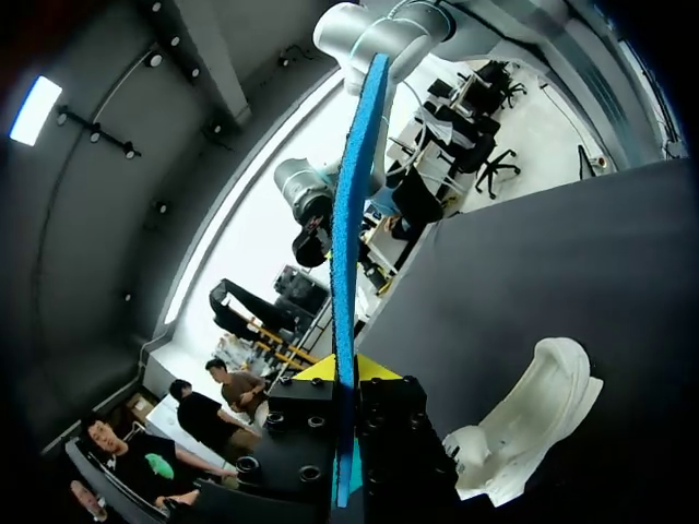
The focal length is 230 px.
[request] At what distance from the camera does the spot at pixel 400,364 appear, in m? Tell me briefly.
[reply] Around 0.56 m.
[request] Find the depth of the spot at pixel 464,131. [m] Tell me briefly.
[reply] Looks like 1.97 m.
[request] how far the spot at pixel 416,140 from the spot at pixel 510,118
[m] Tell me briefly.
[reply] About 1.64 m, straight-line.
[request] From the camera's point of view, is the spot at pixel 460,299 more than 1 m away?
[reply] no
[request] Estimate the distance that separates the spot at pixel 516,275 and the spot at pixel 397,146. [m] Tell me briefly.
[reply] Best guess: 3.30 m.
